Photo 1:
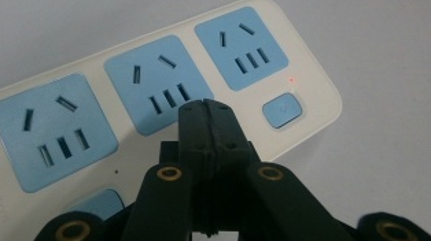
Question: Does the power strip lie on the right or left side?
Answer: Left

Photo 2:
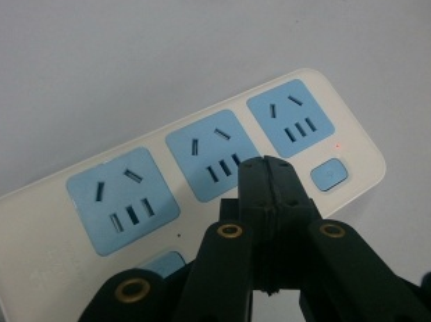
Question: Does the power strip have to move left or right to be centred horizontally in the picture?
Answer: Right

